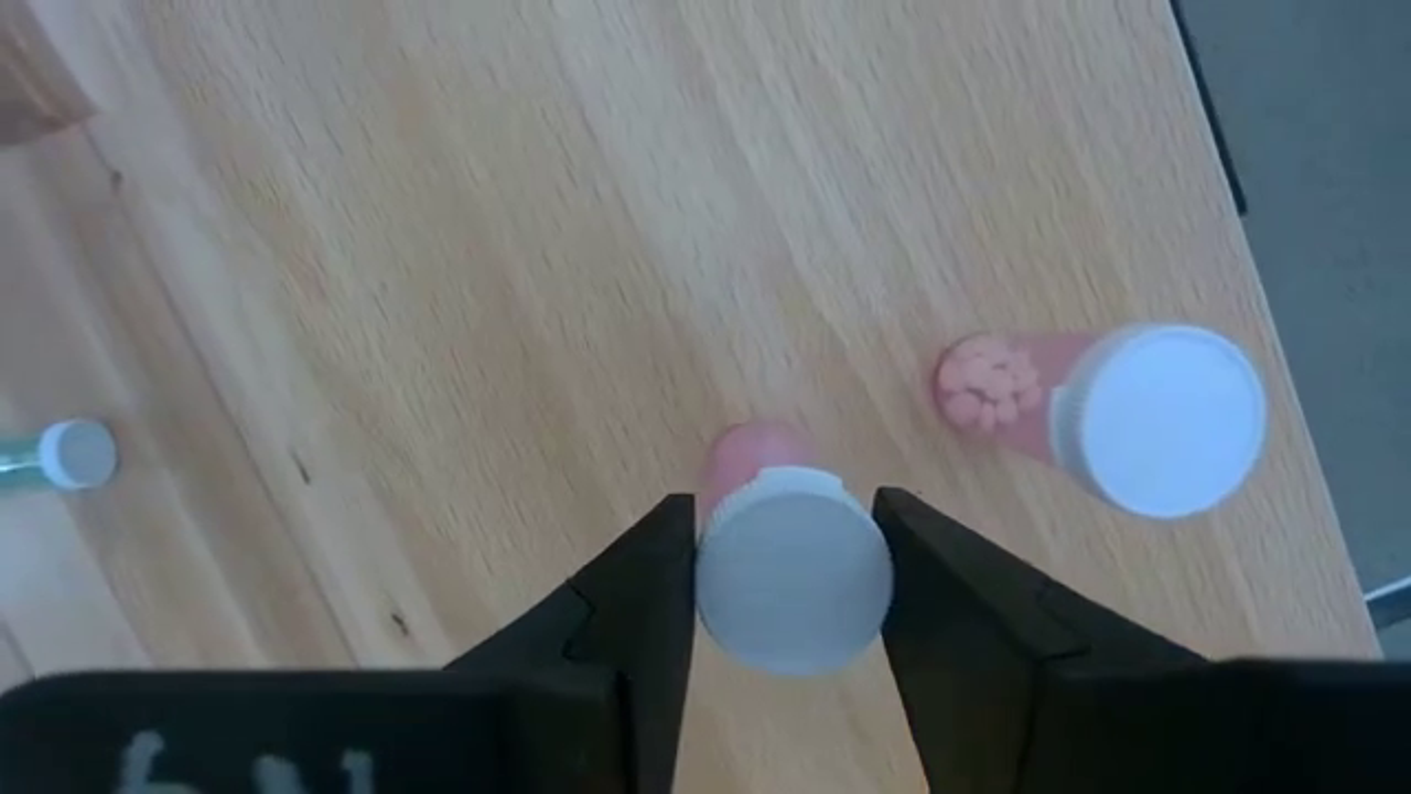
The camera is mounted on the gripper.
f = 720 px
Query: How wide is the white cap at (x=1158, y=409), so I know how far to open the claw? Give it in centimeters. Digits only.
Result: 2.8
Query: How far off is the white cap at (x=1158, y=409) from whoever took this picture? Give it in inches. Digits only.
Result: 3.7
